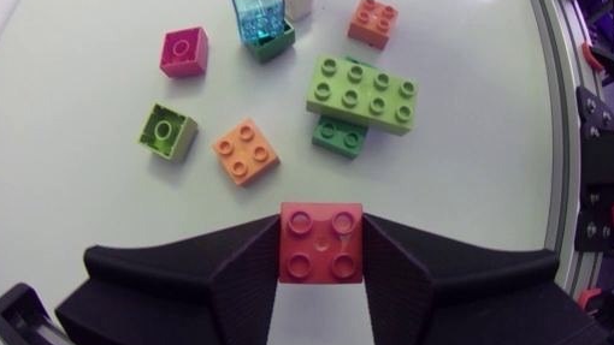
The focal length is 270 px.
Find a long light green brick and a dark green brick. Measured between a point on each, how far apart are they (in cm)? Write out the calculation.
Long light green brick: pixel (362, 95), depth ≈ 15.3 cm
Dark green brick: pixel (341, 136), depth ≈ 17.0 cm
Offset in the image plane ≈ 2.5 cm
Depth offset = 17.0 - 15.3 = 1.7 cm
Distance = √(offset in the image plane² + depth offset²) = √(2.5² + 1.7²) = 3.0 cm
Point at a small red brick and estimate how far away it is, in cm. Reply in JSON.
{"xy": [322, 241], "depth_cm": 9.0}
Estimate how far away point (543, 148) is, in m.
0.20
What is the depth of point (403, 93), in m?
0.15
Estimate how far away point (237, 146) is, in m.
0.17
